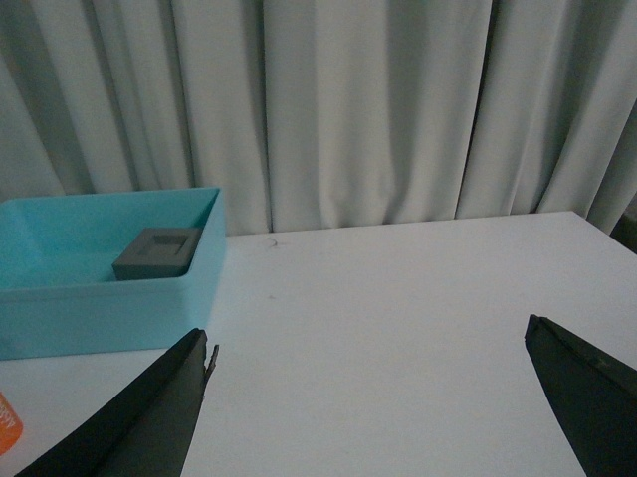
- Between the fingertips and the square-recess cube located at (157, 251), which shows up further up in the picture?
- The square-recess cube located at (157, 251) is further up in the picture.
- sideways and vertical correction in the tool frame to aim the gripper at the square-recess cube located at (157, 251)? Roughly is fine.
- It's 0.21 meters to the left and 0.19 meters down in the gripper's frame.
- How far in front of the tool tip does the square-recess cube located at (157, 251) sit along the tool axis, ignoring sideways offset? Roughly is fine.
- About 0.34 meters, forward only.
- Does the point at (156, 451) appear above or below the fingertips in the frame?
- The point at (156, 451) appears below the fingertips in the frame.
